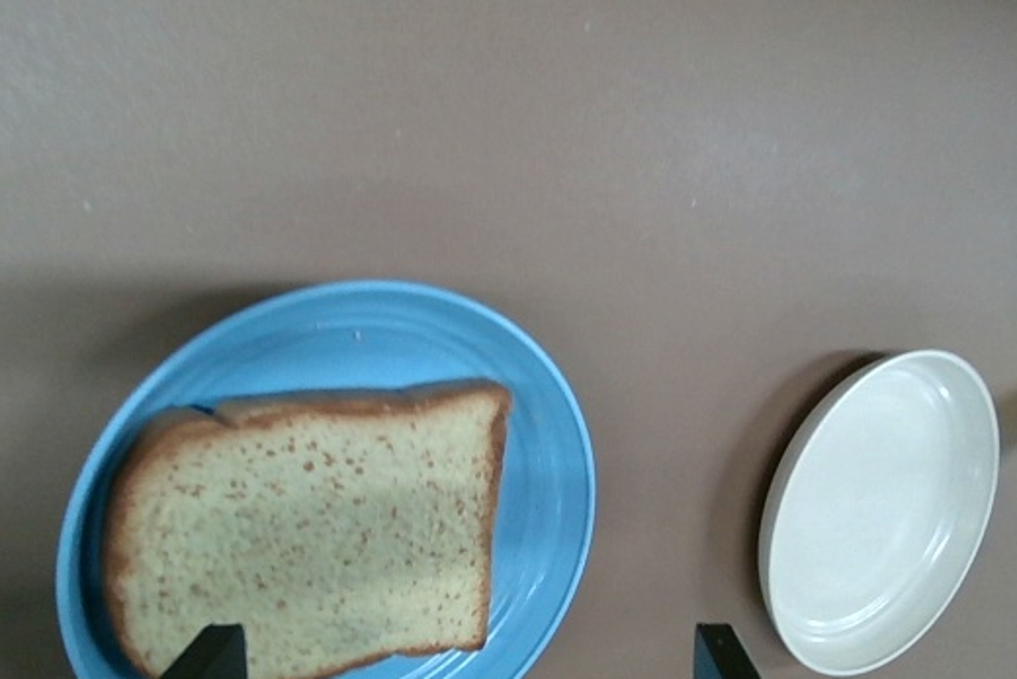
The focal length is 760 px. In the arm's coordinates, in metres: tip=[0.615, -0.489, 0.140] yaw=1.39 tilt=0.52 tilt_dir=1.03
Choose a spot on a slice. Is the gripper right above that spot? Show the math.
Slice: pixel (321, 521)
Spot straight below the gripper: (330, 455)
Error right in the image ≈ -0.006 m
Error up in the image ≈ -0.024 m
Image right, in the arm's axes = (cos(yaw), sin(yaw)) = (cos(1.39), sin(1.39)) = (0.180, 0.984)
Image up, in the arm's axes = (-sin(yaw), cos(yaw)) = (-0.984, 0.180)
Move = error right · image right + error up · image up = -0.006 · (0.180, 0.984) + (-0.024) · (-0.984, 0.180) = (0.023, -0.010) m
New position = tip + move = (0.615, -0.489) + (0.023, -0.010) = (0.638, -0.499) m
Distance to move = √(0.023² + (-0.010)²) = 0.025 m
Lined up (within 0.02 m)? 0.025 ≥ 0.02, so no
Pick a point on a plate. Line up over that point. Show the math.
Plate: pixel (886, 480)
Spot straight below the gripper: (330, 455)
Error right in the image ≈ 0.339 m
Error up in the image ≈ -0.097 m
Image right, in the arm's axes = (cos(yaw), sin(yaw)) = (cos(1.39), sin(1.39)) = (0.180, 0.984)
Image up, in the arm's axes = (-sin(yaw), cos(yaw)) = (-0.984, 0.180)
Move = error right · image right + error up · image up = 0.339 · (0.180, 0.984) + (-0.097) · (-0.984, 0.180) = (0.156, 0.316) m
New position = tip + move = (0.615, -0.489) + (0.156, 0.316) = (0.771, -0.173) m
Distance to move = √(0.156² + 0.316²) = 0.352 m
Lined up before moving (within 0.02 m)? 0.352 ≥ 0.02, so no
